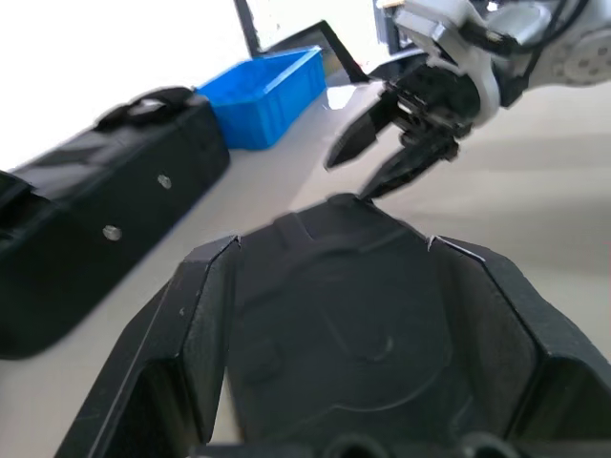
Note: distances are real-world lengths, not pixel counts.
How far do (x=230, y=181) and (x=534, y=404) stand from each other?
493 mm

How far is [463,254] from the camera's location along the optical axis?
82mm

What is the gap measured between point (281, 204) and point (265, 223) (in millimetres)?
54

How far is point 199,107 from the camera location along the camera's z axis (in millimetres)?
493

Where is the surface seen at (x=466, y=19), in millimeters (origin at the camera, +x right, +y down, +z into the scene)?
(97, -128, 223)

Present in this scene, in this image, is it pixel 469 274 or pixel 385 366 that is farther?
pixel 385 366

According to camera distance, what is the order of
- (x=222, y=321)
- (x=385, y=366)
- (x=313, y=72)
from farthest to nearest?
(x=313, y=72)
(x=385, y=366)
(x=222, y=321)

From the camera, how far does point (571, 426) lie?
60mm

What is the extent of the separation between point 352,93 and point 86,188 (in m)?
0.508

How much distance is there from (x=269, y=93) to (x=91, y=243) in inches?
13.71

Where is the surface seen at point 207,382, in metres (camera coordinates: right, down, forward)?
(-0.018, 0.028, 0.070)

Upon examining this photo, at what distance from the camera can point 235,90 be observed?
0.770 metres

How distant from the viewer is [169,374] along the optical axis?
0.197 ft

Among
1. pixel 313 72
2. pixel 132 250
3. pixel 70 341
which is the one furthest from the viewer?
pixel 313 72

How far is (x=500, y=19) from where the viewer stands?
0.255 meters

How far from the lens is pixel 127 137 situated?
43.3 cm

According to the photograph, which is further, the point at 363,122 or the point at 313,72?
the point at 313,72

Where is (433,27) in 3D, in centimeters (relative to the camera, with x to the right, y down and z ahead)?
(7.8, -12.4, 22.6)

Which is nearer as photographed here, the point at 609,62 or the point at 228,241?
the point at 228,241

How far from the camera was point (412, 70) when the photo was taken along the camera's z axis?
29.7cm

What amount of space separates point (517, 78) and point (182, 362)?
30.8 centimetres

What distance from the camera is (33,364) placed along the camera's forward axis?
320 mm

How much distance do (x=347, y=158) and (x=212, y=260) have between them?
10.34 inches
